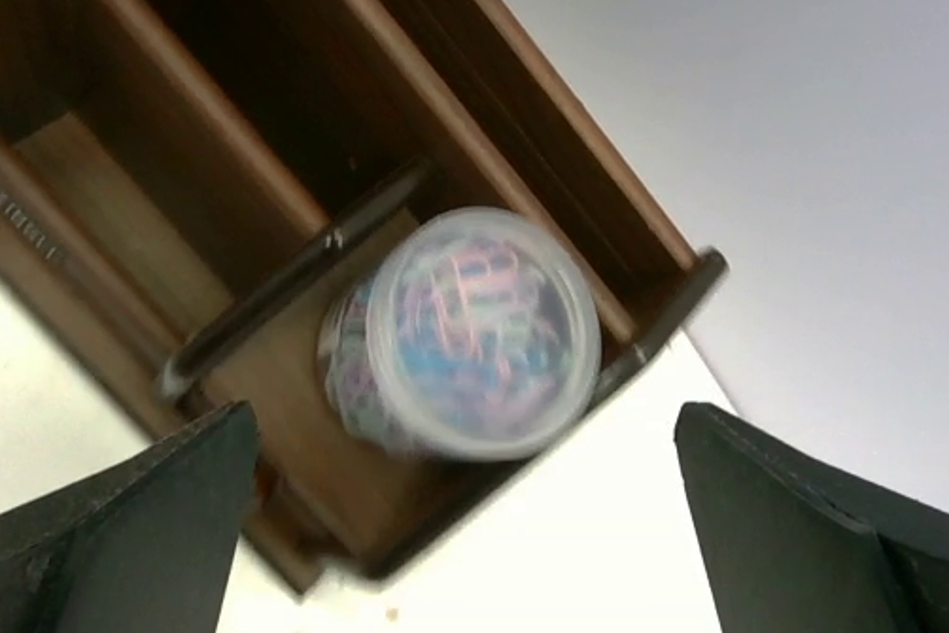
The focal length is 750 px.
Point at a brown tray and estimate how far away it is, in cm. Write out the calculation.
Position in the image: (231, 65)
Edge pixels: (76, 356), (502, 5)
Apparent size = √((502 - 76)² + (356 - 5)²) = 552 px
Real size ≈ 17.7 cm
Distance = focal length · real size / apparent size = 750 · 17.7 / 552 = 24.0 cm
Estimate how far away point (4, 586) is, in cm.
7.0
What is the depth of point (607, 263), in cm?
23.3
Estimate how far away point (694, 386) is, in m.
0.391
